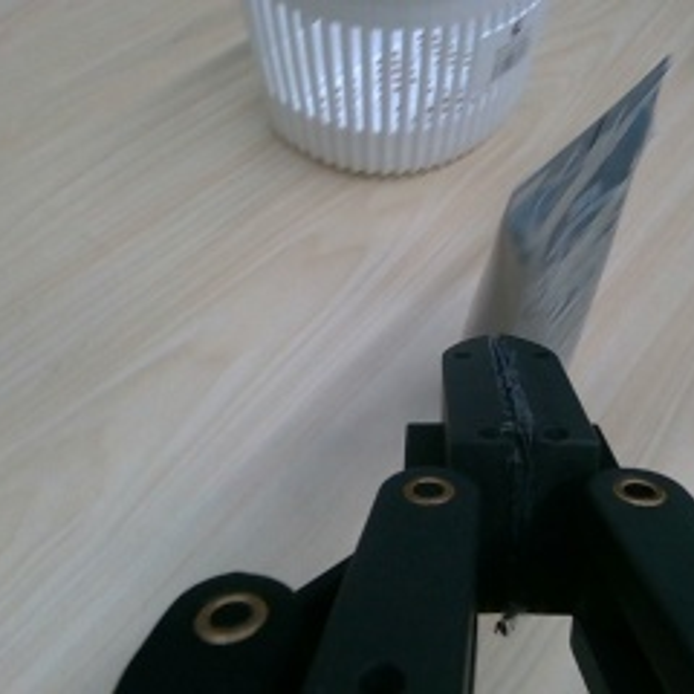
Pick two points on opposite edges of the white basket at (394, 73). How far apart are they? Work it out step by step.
True span: about 12.0 cm
Opposite edges: (270, 86), (521, 86)
Span in the image = 521 - 270 = 251 px
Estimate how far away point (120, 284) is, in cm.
26.9
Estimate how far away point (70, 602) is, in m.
0.20
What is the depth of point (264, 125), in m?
0.33
